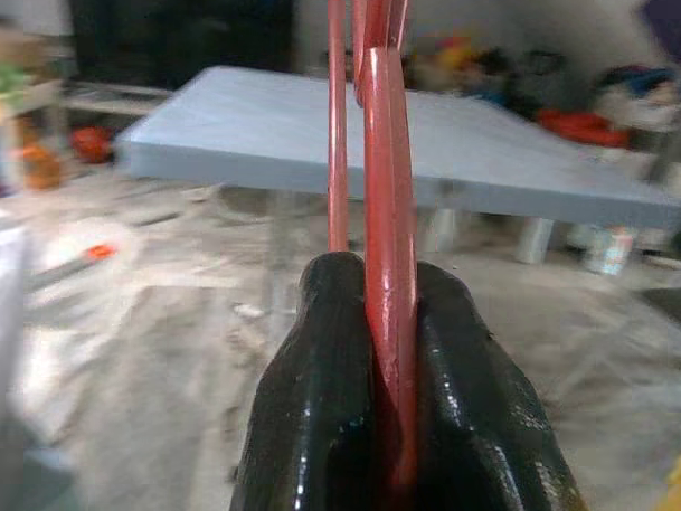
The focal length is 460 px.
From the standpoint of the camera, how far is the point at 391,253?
7.4 cm

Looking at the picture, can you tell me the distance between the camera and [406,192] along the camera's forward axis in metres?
0.080

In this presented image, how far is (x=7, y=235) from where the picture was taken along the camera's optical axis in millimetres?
518

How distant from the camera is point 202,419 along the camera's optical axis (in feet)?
3.268

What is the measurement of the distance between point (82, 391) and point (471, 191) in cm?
94.0

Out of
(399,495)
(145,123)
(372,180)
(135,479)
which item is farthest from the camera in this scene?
(135,479)

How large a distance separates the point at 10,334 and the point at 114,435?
553mm

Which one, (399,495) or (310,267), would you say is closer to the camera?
(399,495)

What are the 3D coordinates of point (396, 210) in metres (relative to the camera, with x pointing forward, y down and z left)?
(0.077, -0.008, -0.009)

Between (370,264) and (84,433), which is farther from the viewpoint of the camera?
(84,433)

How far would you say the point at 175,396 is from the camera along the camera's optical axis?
1.035 metres

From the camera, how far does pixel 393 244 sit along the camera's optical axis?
0.245 feet

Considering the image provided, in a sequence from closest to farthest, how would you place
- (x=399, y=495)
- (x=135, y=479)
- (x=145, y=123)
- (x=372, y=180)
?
(x=399, y=495), (x=372, y=180), (x=145, y=123), (x=135, y=479)

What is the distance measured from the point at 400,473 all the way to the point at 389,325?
2.0cm

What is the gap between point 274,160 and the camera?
0.531m

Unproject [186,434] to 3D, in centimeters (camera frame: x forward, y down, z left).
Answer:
(96.0, 37.8, 32.7)

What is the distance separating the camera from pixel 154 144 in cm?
51.3

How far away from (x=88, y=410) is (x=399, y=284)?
3.620 ft

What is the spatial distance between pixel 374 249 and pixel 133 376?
1.142m

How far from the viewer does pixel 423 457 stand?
5.8 cm

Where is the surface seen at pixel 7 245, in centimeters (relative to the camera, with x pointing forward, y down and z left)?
(50.9, -1.1, 37.4)

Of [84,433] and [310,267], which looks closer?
[310,267]
